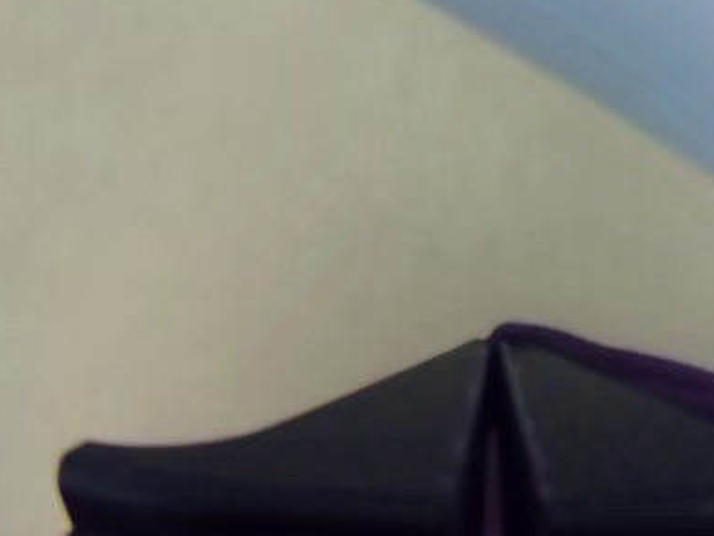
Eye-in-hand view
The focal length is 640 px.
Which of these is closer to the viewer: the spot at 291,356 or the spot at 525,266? The spot at 291,356
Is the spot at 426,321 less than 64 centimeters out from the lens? Yes
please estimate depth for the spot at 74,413 27.1 centimeters
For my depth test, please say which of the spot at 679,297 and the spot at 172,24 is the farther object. The spot at 679,297
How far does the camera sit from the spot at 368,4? 36.6 centimeters
